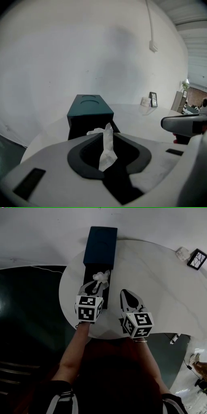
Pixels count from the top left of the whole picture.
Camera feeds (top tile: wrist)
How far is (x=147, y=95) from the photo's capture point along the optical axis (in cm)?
51.4

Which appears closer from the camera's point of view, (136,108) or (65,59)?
(65,59)

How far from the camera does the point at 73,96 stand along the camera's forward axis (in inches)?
14.52

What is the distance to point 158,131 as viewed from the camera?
0.705ft

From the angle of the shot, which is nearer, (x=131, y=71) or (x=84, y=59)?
(x=84, y=59)

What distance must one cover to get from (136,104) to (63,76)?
1.929 feet

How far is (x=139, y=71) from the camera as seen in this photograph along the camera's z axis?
40.7cm

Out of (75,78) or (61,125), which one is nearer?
(61,125)

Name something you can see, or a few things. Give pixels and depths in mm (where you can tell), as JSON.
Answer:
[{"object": "tissue", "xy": [106, 147]}, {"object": "dark teal box", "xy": [89, 110], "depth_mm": 207}]

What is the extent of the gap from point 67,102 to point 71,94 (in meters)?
0.061

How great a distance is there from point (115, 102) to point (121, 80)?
0.166 meters

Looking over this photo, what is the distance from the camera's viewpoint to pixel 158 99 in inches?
23.00

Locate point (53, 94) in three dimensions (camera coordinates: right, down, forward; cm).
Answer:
(-31.9, -5.7, 33.0)

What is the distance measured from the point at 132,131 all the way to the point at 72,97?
382mm

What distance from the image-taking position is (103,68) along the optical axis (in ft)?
1.145

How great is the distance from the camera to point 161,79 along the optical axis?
1.604 ft

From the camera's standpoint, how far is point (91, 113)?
0.189 meters

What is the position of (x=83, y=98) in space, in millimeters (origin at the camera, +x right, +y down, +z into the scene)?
(-104, -26, 311)
